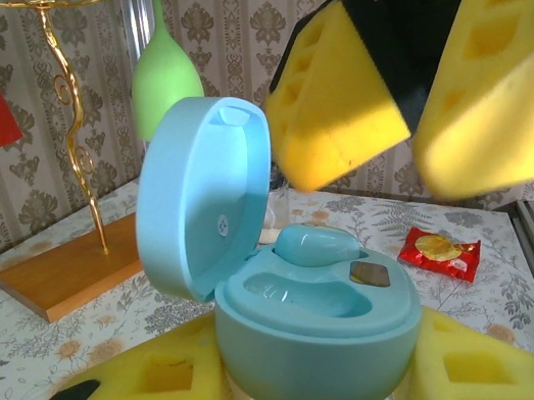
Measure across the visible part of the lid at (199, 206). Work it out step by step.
Actual span ≈ 3.6 cm
Endpoints: (185, 297), (218, 98)
Span in pixels = √((218 - 185)² + (297 - 98)²) = 202 px
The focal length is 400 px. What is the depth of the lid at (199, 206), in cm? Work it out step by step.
Distance = focal length · actual span / span in pixels = 400 · 3.6 / 202 = 7.1 cm
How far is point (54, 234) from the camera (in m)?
0.598
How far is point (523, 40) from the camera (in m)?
0.071
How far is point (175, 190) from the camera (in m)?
0.060
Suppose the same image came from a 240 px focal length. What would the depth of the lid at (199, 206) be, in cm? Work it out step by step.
Distance = focal length · actual span / span in pixels = 240 · 3.6 / 202 = 4.3 cm
